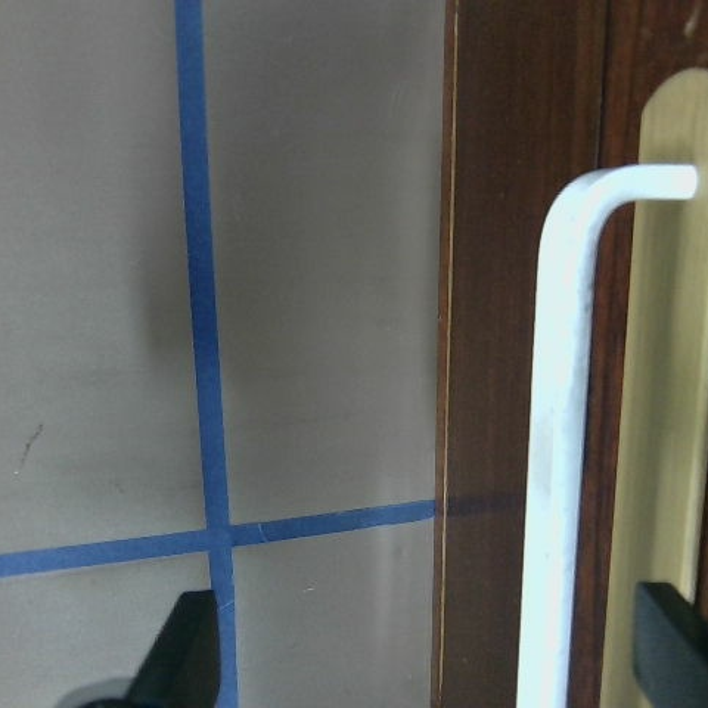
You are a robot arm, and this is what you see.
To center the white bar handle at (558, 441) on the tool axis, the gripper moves 3.2 cm right and 3.8 cm up.
